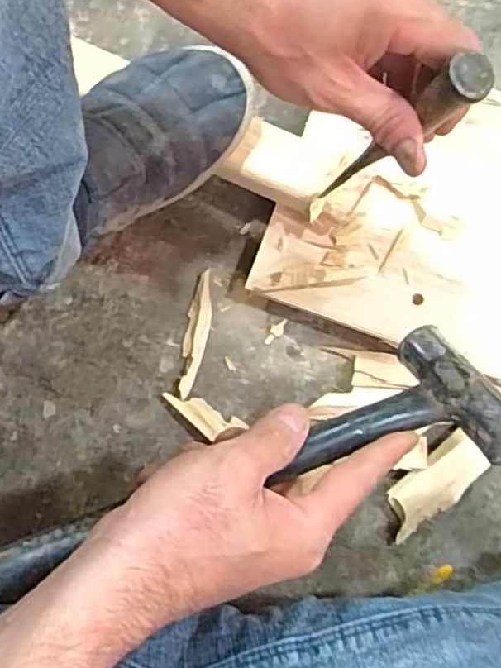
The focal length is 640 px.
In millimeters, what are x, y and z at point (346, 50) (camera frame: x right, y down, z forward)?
(45, -133, 293)

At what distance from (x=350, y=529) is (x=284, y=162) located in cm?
29.1

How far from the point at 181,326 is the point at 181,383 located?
0.156 feet

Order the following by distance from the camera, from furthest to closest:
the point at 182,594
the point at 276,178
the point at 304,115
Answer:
the point at 304,115 > the point at 276,178 > the point at 182,594

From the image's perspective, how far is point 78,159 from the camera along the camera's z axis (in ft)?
1.164

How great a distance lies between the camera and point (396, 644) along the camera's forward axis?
0.359 metres

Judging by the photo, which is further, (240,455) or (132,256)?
(132,256)

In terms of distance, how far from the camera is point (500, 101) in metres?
0.536

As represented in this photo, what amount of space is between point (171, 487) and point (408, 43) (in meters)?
0.226

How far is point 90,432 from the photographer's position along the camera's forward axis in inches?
20.54

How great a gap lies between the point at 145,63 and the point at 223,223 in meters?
0.146

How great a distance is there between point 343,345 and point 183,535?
0.290 meters

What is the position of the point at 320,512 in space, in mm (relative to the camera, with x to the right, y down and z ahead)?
(32, 82, 302)

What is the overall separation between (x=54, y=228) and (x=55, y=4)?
0.448 ft

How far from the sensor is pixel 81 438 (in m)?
0.522

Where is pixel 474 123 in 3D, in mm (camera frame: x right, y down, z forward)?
(190, -178, 531)

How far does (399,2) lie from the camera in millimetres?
274

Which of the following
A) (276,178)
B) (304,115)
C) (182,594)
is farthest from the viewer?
(304,115)

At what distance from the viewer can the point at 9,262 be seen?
38.0cm

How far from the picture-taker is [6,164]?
1.007 ft

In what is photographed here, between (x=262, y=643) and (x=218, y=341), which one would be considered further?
(x=218, y=341)

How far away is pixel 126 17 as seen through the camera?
0.582 metres

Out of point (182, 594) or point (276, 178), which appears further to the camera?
point (276, 178)
